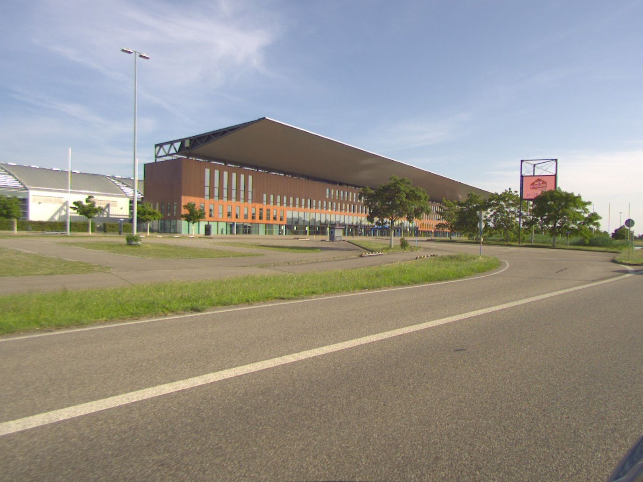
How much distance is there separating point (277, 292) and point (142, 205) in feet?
230

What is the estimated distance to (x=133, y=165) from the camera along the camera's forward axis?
4133cm

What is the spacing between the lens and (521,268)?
2063cm

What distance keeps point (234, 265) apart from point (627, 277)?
2173 cm

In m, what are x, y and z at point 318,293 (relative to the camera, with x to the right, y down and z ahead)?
(-0.07, 1.39, 11.02)

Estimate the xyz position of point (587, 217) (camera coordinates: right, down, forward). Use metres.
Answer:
(41.61, -3.58, 60.87)

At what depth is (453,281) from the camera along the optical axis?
46.9 ft

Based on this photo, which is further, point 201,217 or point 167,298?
point 201,217

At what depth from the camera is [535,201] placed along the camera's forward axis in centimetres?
6492

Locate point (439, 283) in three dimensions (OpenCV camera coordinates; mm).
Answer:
(4033, 1400, 13442)

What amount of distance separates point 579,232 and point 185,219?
232ft

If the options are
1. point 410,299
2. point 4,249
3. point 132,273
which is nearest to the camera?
point 410,299

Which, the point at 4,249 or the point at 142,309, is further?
the point at 4,249

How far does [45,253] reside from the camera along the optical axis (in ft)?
101

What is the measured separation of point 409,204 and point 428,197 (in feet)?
17.7

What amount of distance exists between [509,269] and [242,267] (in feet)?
52.1

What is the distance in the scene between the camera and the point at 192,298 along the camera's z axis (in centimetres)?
945

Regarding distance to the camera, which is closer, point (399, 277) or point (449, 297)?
point (449, 297)

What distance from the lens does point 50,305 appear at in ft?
27.6

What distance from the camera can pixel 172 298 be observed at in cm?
957

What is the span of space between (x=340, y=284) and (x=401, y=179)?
1504 inches

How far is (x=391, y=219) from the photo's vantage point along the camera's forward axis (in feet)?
161

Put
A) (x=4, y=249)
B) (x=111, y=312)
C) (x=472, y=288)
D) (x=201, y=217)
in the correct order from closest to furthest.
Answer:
(x=111, y=312), (x=472, y=288), (x=4, y=249), (x=201, y=217)
